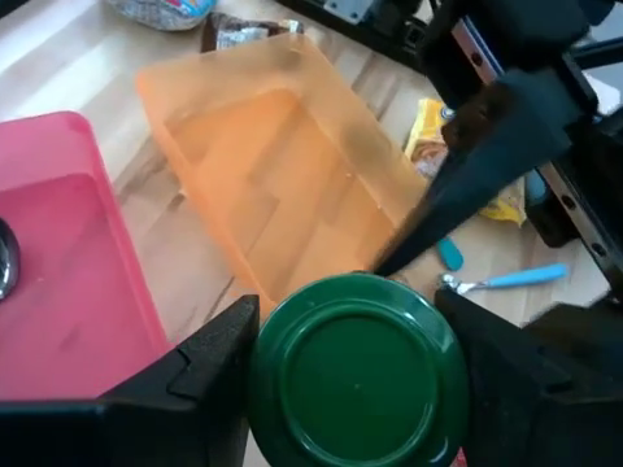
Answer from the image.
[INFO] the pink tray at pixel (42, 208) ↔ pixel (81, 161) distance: 5.2 cm
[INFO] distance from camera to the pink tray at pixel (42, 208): 35.5 cm
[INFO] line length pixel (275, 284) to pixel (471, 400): 30.2 cm
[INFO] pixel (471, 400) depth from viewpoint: 7.8 cm
